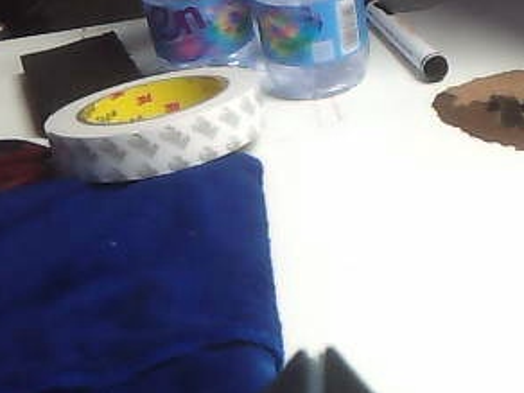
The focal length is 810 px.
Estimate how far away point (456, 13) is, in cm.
57.3
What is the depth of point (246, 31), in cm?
51.3
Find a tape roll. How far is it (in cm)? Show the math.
Position in the image: (162, 124)
Edges: (53, 151), (261, 99)
Size in the image = √((261 − 53)² + (151 − 99)²) = 214 px
Actual size ≈ 11.1 cm
Depth = focal length × actual size ÷ size in the image = 810 × 11.1 ÷ 214 = 42.0 cm
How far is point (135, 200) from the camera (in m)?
0.382
